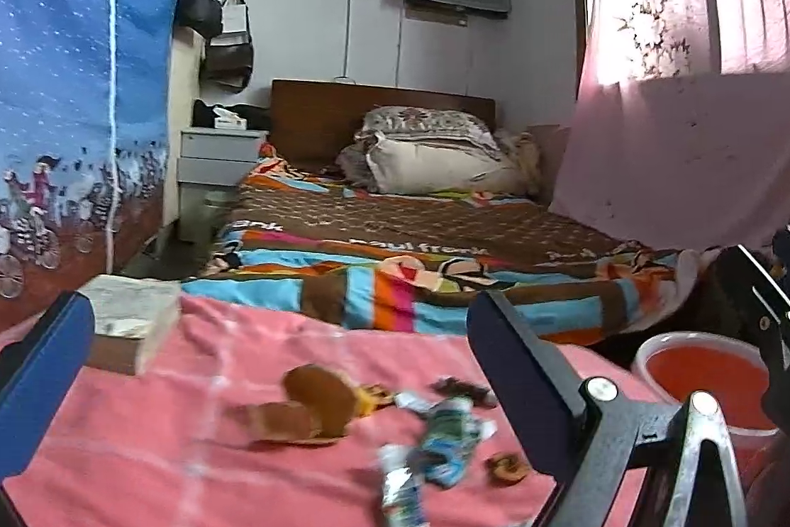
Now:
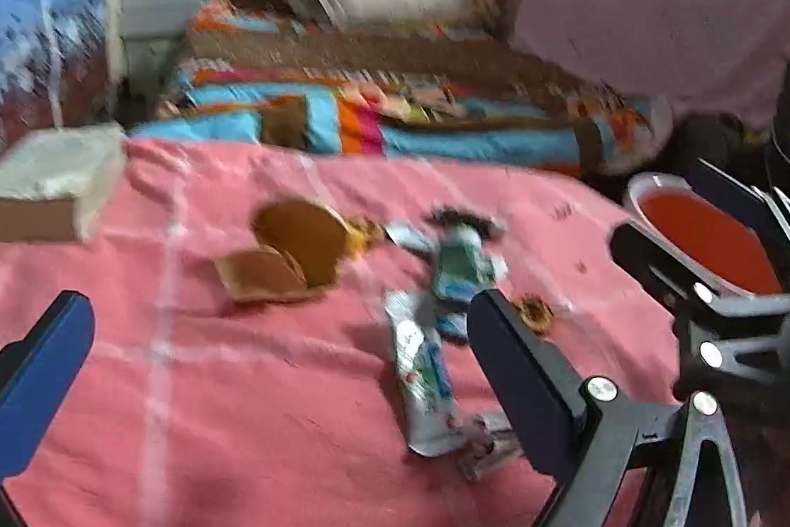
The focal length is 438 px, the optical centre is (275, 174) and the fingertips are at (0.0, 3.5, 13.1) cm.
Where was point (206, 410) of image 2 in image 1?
[227, 514]
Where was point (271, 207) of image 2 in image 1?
[299, 370]
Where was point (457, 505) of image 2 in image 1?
out of view
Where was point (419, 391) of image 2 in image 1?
[397, 518]
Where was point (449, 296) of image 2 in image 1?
[434, 451]
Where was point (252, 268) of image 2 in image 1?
[278, 417]
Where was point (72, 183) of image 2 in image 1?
[135, 327]
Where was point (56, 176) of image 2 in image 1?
[121, 319]
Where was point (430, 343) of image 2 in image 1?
[412, 485]
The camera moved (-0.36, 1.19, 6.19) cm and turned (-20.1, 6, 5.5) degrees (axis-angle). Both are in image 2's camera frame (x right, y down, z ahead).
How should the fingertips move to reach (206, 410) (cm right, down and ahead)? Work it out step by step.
In image 1: (227, 514)
Lens distortion: too large to triangulate
Depth by eye ≈ 15.3 cm
Right of the camera ≈ -2.7 cm
Down from the camera ≈ 9.3 cm
From the fingertips = (right, down, depth) - fingertips = (-2.7, 9.3, 15.3) - (0.0, 3.5, 13.1) = (-2.7, 5.8, 2.2) cm
Would the fingertips close on that exact spot? no
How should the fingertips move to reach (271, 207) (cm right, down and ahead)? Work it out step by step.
In image 1: (299, 370)
Lens distortion: small
With the camera's turn undone = (299, 370) rotated by (20.1, -6, -5.5) degrees = (263, 204)
Parallax in x = 263 - 271 = -8 px, too small to triangulate
Depth by eye ≈ 21.4 cm
Right of the camera = (x - centre x) × depth / focal length = (271 - 275) × 21.4 / 438 = -0.2 cm
Down from the camera = (y - centre y) × depth / focal length = (207 - 174) × 21.4 / 438 = 1.6 cm
From the fingertips = (right, down, depth) - fingertips = (-0.2, 1.6, 21.4) - (0.0, 3.5, 13.1) = (-0.2, -1.9, 8.3) cm
Would the fingertips close on that exact spot? no
